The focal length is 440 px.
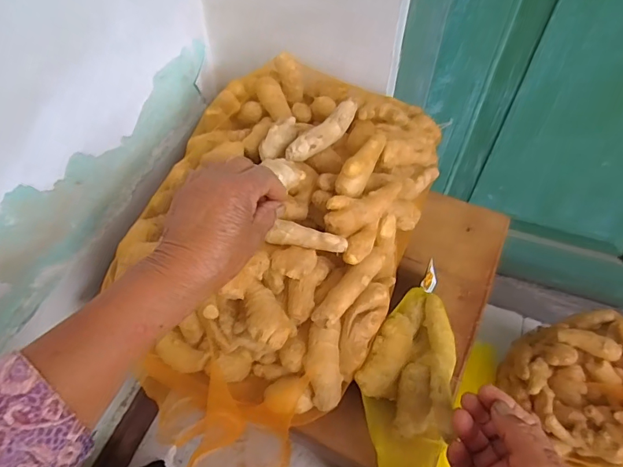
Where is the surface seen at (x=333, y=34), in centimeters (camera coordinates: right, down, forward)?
(2.9, -26.3, 58.8)

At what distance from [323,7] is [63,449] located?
54.1cm

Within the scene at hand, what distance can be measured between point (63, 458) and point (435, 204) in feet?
1.625

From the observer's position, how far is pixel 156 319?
291mm

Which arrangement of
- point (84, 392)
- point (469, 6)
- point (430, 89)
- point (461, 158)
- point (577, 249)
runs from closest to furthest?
point (84, 392), point (469, 6), point (430, 89), point (461, 158), point (577, 249)

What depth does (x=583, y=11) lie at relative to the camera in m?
0.597

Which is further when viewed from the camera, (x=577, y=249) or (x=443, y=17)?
(x=577, y=249)

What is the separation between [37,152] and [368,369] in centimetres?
37.7

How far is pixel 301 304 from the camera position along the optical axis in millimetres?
415

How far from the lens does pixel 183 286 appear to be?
30.1 centimetres

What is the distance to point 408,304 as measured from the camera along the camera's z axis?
0.463m

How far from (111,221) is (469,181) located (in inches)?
25.66

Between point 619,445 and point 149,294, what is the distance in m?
0.666

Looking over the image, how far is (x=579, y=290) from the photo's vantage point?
1.030 metres

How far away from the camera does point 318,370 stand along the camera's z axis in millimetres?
408

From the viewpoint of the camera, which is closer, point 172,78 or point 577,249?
point 172,78

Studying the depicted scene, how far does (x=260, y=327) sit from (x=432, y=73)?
52.2 centimetres

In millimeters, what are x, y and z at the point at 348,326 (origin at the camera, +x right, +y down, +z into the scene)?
(36, 90, 428)

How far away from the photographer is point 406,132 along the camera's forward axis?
1.773ft

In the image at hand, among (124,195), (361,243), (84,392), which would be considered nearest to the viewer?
(84,392)

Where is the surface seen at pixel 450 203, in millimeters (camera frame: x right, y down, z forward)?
(189, -40, 602)

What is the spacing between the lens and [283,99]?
55.5cm

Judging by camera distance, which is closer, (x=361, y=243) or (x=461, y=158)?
(x=361, y=243)
